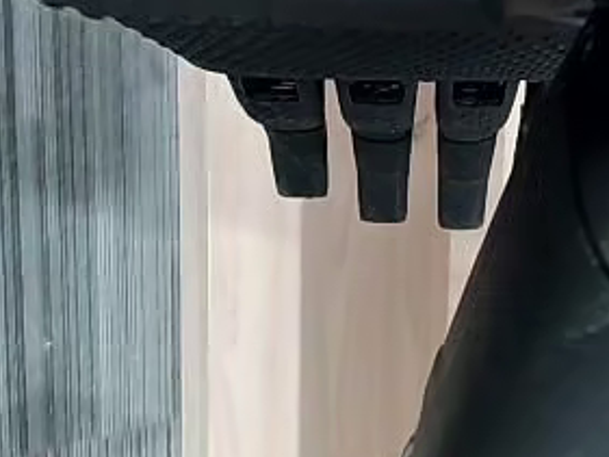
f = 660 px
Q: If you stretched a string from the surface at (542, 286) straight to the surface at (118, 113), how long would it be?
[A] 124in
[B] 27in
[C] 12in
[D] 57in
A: [B]
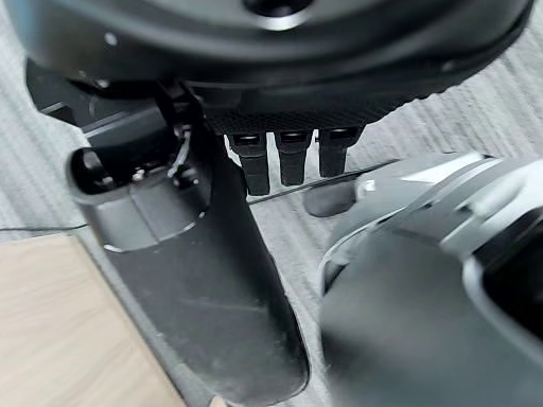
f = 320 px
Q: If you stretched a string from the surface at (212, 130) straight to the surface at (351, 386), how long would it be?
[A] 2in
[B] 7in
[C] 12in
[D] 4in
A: [D]
